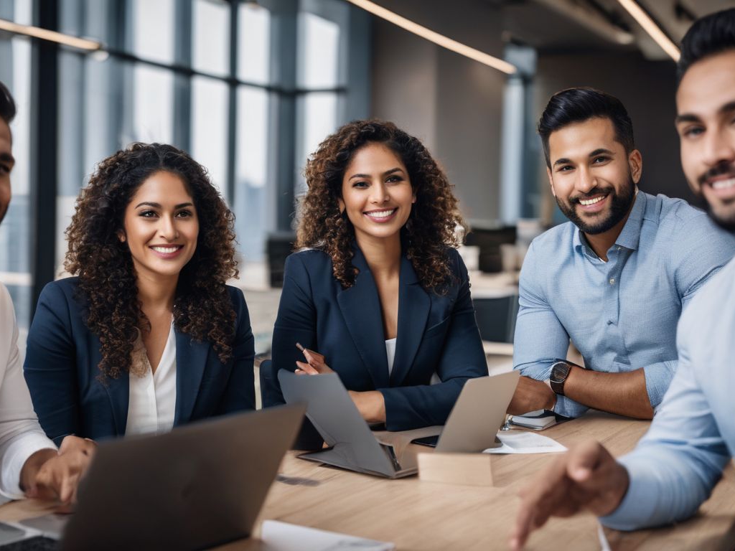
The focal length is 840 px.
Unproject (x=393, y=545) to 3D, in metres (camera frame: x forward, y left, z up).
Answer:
(1.24, -0.04, -0.40)

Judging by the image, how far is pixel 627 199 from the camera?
2.39m

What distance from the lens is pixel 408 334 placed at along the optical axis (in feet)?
7.53

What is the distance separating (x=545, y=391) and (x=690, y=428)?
2.20 ft

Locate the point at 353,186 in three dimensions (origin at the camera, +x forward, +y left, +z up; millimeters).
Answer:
(2448, 41, 260)

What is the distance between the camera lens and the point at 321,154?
8.35 ft

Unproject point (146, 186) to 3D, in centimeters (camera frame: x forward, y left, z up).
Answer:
(216, 57, 23)

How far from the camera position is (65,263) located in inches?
89.2

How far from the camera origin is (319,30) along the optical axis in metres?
10.2

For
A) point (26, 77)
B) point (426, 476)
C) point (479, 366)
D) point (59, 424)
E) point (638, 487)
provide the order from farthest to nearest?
1. point (26, 77)
2. point (479, 366)
3. point (59, 424)
4. point (426, 476)
5. point (638, 487)

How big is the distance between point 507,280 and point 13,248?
408 cm

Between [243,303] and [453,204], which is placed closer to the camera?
[243,303]

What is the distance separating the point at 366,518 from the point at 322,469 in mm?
305

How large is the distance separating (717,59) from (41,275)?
5.84m

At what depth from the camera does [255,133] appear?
9467 millimetres

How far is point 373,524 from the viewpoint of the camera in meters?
1.35

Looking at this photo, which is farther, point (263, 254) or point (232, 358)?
point (263, 254)

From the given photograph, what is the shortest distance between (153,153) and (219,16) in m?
6.94

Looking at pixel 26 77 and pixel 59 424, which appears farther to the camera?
pixel 26 77

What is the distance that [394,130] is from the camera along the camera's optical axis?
2549mm

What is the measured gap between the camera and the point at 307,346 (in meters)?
2.28

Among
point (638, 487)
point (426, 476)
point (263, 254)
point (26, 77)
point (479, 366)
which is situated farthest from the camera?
point (263, 254)

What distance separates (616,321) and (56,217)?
5.15 meters
